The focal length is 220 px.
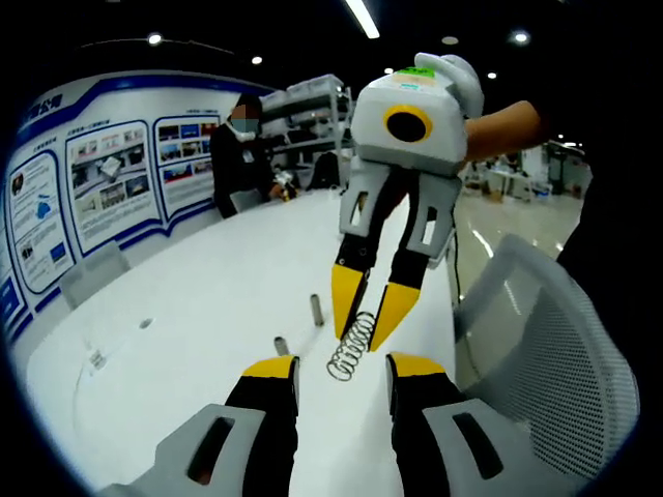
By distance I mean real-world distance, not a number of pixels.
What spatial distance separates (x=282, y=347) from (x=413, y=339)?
0.188 meters

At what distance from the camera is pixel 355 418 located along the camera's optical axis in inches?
7.60

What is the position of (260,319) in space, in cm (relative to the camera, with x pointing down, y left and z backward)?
(12.0, 14.1, -37.1)

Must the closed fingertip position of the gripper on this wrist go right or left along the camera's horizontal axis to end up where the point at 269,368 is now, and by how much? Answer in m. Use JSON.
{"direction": "left", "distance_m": 0.035}

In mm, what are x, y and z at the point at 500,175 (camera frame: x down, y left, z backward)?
(-1784, -3714, -3759)

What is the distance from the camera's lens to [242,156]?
1300 millimetres

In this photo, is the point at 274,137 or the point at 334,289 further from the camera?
the point at 274,137

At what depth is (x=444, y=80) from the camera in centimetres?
8.7

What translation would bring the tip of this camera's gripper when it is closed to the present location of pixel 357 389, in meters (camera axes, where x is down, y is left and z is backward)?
(0.108, -0.021, -0.115)

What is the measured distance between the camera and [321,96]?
1.938 meters

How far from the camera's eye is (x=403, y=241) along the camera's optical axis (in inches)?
5.50

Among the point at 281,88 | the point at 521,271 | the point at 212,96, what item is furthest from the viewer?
the point at 281,88

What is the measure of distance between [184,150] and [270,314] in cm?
239.6

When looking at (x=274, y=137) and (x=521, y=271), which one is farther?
(x=274, y=137)

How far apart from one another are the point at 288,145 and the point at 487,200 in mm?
4513

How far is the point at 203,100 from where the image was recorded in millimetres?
1766

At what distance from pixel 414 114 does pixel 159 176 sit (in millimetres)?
2426

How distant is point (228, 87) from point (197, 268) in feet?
9.362

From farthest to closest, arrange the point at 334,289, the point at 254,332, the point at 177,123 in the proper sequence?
the point at 177,123, the point at 254,332, the point at 334,289

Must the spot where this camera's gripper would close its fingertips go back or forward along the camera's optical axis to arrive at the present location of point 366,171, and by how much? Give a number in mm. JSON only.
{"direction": "forward", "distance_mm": 36}

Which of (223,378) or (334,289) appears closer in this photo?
(334,289)

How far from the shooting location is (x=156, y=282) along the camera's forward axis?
0.536 metres

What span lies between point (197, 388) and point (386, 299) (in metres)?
0.300

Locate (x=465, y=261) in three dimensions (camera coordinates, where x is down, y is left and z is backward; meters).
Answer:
(0.085, -1.410, -2.135)

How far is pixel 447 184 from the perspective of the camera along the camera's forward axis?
0.134 meters

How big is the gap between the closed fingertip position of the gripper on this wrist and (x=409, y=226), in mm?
93

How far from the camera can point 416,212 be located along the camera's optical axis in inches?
5.44
